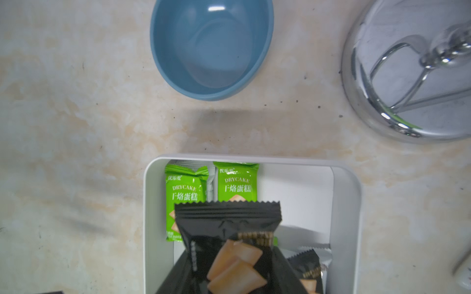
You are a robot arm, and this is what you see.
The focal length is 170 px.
Q: Going sideways, which direction moves the gripper away from the storage box located at (316, 188): right or left?
A: Left
Q: What's the sideways direction that gets the gripper clear of the black packet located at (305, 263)?
A: Left
Q: how far and which way, in camera directions (left/right, up/down, forward/back), is the blue bowl located at (211, 37) from the storage box located at (316, 188)?
A: 11.4 centimeters left, 15.8 centimeters up, 0.9 centimeters forward
Q: Which way does the storage box located at (316, 188) have to go in the picture to reach the black packet? Up or down?
A: Down
